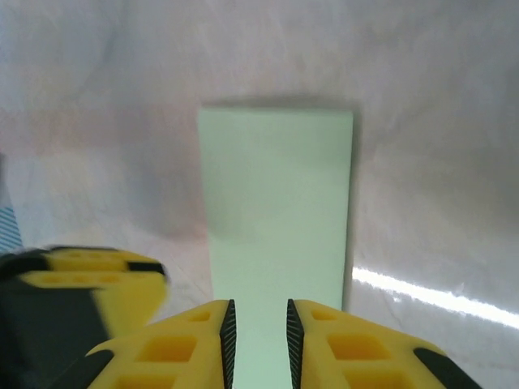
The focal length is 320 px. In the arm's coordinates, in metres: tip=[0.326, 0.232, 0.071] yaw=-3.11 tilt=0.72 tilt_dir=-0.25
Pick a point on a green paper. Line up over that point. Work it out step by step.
Green paper: at (276, 165)
Spot straight below the gripper: (353, 244)
Offset right in the picture ≈ -0.041 m
Offset up in the picture ≈ 0.030 m
Picture right, in the arm's axes = (cos(yaw), sin(yaw)) = (cos(-3.11), sin(-3.11)) = (-1.000, -0.032)
Picture up, in the arm's axes = (-sin(yaw), cos(yaw)) = (0.032, -1.000)
Move = offset right × picture right + offset up × picture up = -0.041 × (-1.000, -0.032) + 0.030 × (0.032, -1.000) = (0.042, -0.029) m
New position = tip + move = (0.326, 0.232) + (0.042, -0.029) = (0.368, 0.203) m
Distance to move = √(0.042² + (-0.029)²) = 0.051 m
Already lined up (within 0.02 m)? 0.051 ≥ 0.02, so no
